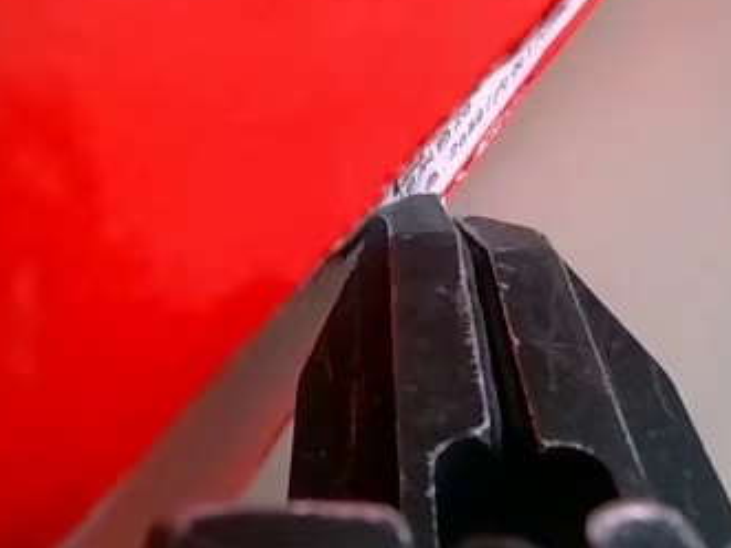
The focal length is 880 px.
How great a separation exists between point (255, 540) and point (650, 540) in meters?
0.024

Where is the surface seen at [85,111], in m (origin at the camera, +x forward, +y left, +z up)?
(0.095, 0.031, 0.018)

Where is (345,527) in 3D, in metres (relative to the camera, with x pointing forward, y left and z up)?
(0.053, 0.001, -0.015)

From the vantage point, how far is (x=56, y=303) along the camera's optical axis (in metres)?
0.084

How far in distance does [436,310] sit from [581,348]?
0.040ft

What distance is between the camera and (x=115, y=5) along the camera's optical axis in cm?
10.1

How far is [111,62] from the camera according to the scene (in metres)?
0.099

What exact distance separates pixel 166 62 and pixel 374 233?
3.5 centimetres

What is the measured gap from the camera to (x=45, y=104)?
3.66 inches

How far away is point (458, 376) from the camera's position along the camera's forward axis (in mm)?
65

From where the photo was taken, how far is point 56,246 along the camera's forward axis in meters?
0.085

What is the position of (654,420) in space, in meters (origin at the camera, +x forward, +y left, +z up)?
(0.067, -0.022, -0.011)

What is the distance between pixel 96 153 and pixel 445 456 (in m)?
0.052

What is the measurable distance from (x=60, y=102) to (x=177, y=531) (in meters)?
0.058

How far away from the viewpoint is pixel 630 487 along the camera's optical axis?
0.205 ft

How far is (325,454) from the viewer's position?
0.068m

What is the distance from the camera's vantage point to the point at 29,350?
83 mm
